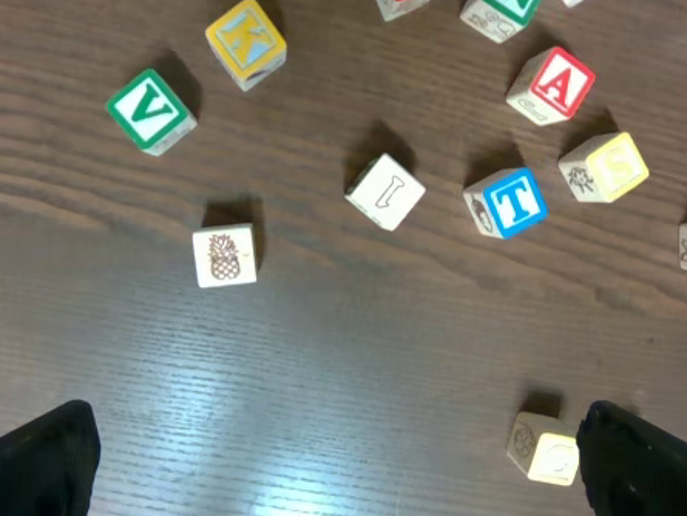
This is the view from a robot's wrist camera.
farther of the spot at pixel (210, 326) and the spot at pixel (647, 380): the spot at pixel (647, 380)
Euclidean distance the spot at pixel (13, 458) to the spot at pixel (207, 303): 8.7 inches
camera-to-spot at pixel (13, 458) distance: 2.9 inches
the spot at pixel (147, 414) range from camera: 11.6 inches
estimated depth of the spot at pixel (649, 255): 12.9 inches
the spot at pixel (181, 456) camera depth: 11.9 inches
